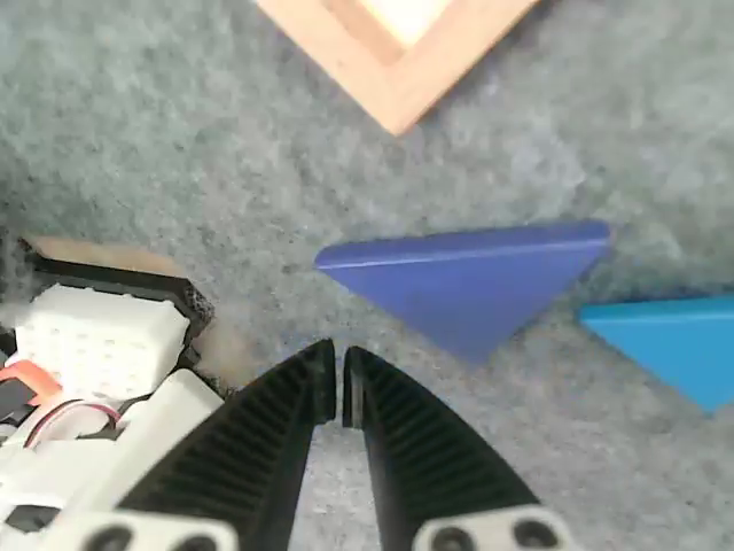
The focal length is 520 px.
From where the picture was taken, the point at (243, 242) is about 0.140 m away.
Looking through the camera, the point at (616, 286) is about 0.117 m away.
From the lens, the point at (216, 363) is about 0.177 m away.
The estimated depth of the point at (296, 76) from the camera is 0.108 m.
From the look of it, the point at (110, 387) is 0.171 m from the camera.
